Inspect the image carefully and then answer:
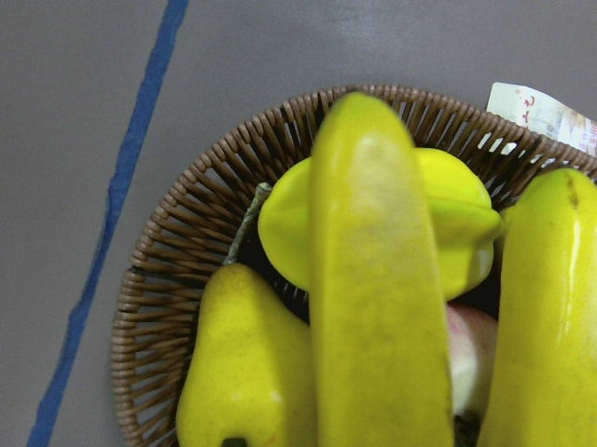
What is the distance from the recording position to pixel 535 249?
0.478 ft

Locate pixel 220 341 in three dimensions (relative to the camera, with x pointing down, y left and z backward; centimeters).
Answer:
(4.5, 2.9, -16.1)

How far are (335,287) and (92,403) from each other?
164mm

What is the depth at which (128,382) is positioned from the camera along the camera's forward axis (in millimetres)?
179

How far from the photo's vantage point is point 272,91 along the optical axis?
22.7 centimetres

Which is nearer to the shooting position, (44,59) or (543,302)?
(543,302)

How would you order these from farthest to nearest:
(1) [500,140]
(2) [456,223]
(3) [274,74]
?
(3) [274,74] → (1) [500,140] → (2) [456,223]

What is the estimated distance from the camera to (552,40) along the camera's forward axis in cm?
24.4

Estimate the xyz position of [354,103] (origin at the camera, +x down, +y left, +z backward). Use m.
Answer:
(-0.040, -0.019, -0.147)

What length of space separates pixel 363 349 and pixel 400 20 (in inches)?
7.40

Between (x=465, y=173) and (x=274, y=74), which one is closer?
(x=465, y=173)

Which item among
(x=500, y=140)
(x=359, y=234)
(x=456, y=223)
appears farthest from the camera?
(x=500, y=140)

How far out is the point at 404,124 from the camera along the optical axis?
0.649 feet

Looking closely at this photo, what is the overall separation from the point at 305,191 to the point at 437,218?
5.1 cm

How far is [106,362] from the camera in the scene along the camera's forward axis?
0.218 meters

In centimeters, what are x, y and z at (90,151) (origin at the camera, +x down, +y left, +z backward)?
(-3.6, 10.6, -21.7)

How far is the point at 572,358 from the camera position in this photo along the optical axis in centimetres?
13.1

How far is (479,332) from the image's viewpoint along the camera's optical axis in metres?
0.164

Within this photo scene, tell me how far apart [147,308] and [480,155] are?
16.8 centimetres

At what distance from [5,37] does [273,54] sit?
5.25 inches

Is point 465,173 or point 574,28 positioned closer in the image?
point 465,173

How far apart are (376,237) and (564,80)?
0.194 m

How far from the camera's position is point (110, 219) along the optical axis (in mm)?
218
